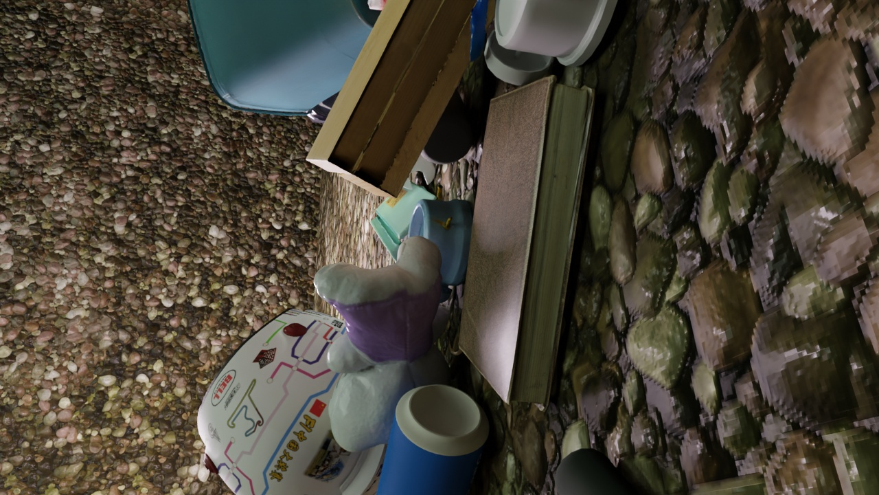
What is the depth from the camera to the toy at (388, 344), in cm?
58.4
